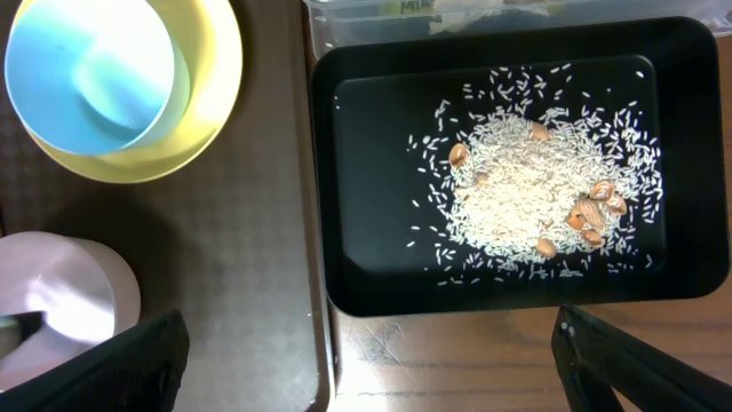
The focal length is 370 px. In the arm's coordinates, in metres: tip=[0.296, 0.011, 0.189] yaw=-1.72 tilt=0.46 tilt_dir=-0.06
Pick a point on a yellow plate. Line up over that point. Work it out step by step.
Yellow plate: pixel (199, 21)
Going straight down, the gripper lands at: (374, 255)
Error right in the picture: about -0.135 m
Error up in the picture: about 0.180 m
Picture right, in the arm's axes = (cos(yaw), sin(yaw)) = (cos(-1.72), sin(-1.72)) = (-0.149, -0.989)
Picture up, in the arm's axes = (-sin(yaw), cos(yaw)) = (0.989, -0.149)
Move = error right * picture right + error up * picture up = -0.135 * (-0.149, -0.989) + 0.180 * (0.989, -0.149) = (0.198, 0.107) m
Target = tip + move = (0.296, 0.011) + (0.198, 0.107) = (0.494, 0.118) m
Distance to move = sqrt(0.198^2 + 0.107^2) = 0.225 m
Lined up before moving (within 0.02 m)? 0.225 >= 0.02, so no
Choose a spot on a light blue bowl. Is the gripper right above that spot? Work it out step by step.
Light blue bowl: pixel (97, 80)
Going straight down, the gripper lands at: (374, 255)
Error right in the picture: about -0.222 m
Error up in the picture: about 0.139 m
Picture right, in the arm's axes = (cos(yaw), sin(yaw)) = (cos(-1.72), sin(-1.72)) = (-0.149, -0.989)
Picture up, in the arm's axes = (-sin(yaw), cos(yaw)) = (0.989, -0.149)
Move = error right * picture right + error up * picture up = -0.222 * (-0.149, -0.989) + 0.139 * (0.989, -0.149) = (0.171, 0.199) m
Target = tip + move = (0.296, 0.011) + (0.171, 0.199) = (0.467, 0.210) m
Distance to move = sqrt(0.171^2 + 0.199^2) = 0.262 m
Lined up (within 0.02 m)? 0.262 >= 0.02, so no
